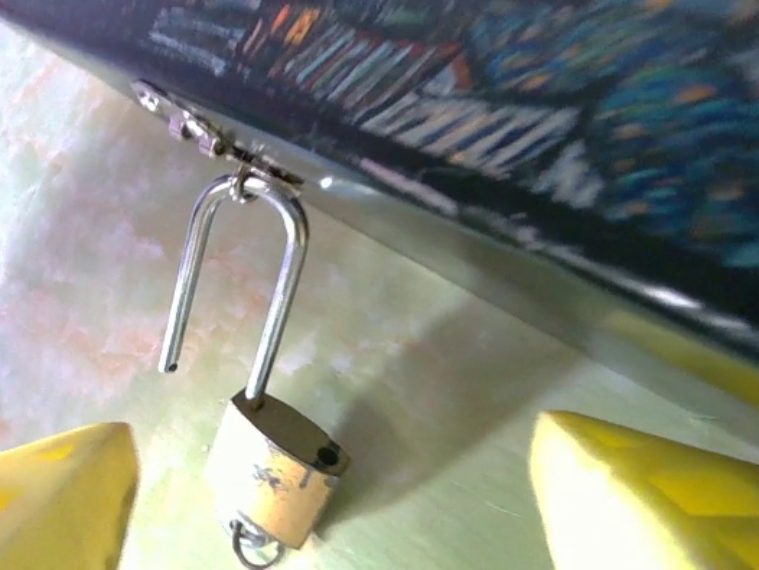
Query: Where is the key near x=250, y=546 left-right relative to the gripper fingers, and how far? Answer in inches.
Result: Roughly 0.8 inches left for the key near x=250, y=546.
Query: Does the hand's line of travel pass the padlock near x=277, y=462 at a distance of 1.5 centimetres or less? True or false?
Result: false
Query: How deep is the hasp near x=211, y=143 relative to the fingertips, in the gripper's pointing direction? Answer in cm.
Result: About 2.0 centimetres, forward only.
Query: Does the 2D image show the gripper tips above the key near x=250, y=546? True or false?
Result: True.
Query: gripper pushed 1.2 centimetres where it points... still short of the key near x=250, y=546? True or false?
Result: true
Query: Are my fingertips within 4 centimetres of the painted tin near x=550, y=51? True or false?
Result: false
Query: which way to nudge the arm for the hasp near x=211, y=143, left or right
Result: Pretty sure it's left.
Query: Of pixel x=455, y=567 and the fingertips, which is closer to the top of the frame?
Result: The fingertips are closer to the top edge than pixel x=455, y=567.
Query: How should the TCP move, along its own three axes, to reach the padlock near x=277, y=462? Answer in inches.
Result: Go 0.5 inches left, 1.0 inches down and 0.8 inches forward.
